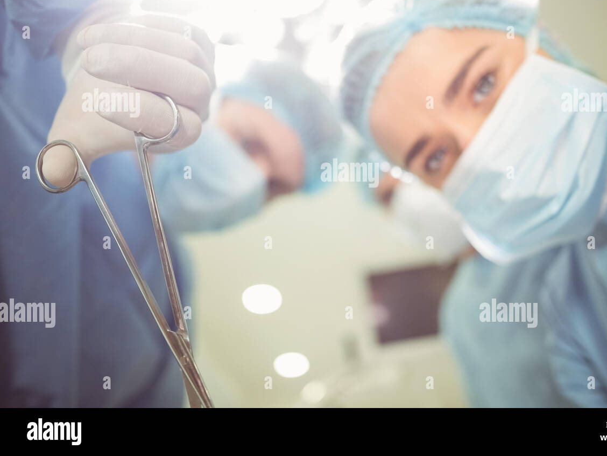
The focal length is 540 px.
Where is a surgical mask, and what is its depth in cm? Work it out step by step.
Pixel: (536, 162)
Edge pixels: (490, 259), (580, 71)
Apparent size = √((580 - 490)² + (259 - 71)²) = 208 px
Real size ≈ 14.9 cm
Distance = focal length · real size / apparent size = 540 · 14.9 / 208 = 38.7 cm
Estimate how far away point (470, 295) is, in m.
0.445
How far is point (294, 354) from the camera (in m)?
0.419
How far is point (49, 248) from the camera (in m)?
0.385
